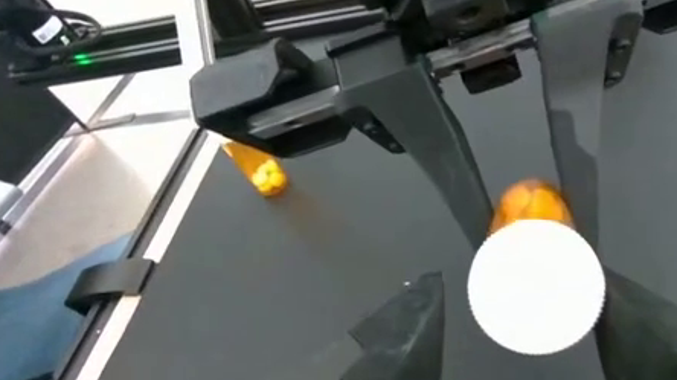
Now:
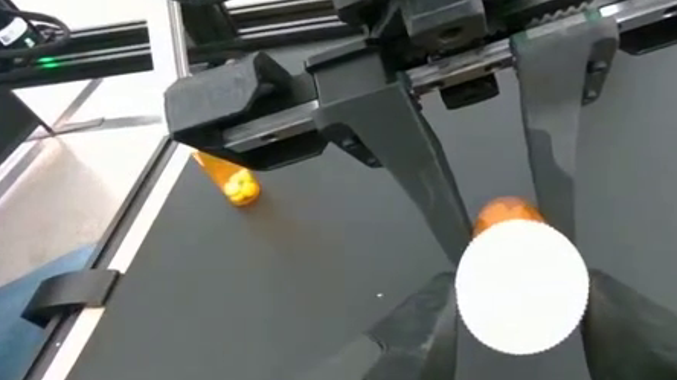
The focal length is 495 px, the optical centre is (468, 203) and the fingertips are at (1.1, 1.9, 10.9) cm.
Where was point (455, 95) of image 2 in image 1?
[477, 78]
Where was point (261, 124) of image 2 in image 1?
[284, 110]
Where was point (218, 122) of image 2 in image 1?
[242, 108]
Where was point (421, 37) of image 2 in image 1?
[440, 17]
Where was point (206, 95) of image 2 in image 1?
[230, 81]
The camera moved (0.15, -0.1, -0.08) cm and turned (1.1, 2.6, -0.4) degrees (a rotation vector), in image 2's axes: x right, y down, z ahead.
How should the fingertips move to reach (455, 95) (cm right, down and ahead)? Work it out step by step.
Same point in image 1: (477, 78)
Lens distortion: small
Corrected for the turn = (477, 78) rotated by (-1.1, -2.6, 0.4) degrees = (455, 88)
Parallax in y = 88 - 95 = -7 px, too small to triangulate
Depth ≈ 18.4 cm
Right of the camera = (x - centre x) · depth / focal length = (455 - 468) · 18.4 / 495 = -0.5 cm
Down from the camera = (y - centre y) · depth / focal length = (95 - 203) · 18.4 / 495 = -4.0 cm
From the fingertips = (right, down, depth) - fingertips = (-0.5, -4.0, 18.4) - (1.1, 1.9, 10.9) = (-1.6, -5.9, 7.5) cm
Between the fingers? no
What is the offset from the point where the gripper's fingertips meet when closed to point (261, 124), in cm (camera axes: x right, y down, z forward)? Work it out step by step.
Same point in image 1: (284, 110)
Lens distortion: small
Corrected for the turn = (284, 110) rotated by (-1.1, -2.6, 0.4) degrees = (259, 117)
Parallax in y = 117 - 124 = -7 px, too small to triangulate
Depth ≈ 16.5 cm
Right of the camera = (x - centre x) · depth / focal length = (261 - 468) · 16.5 / 495 = -6.9 cm
Down from the camera = (y - centre y) · depth / focal length = (124 - 203) · 16.5 / 495 = -2.6 cm
From the fingertips = (right, down, depth) - fingertips = (-6.9, -2.6, 16.5) - (1.1, 1.9, 10.9) = (-8.0, -4.5, 5.6) cm
Between the fingers? no
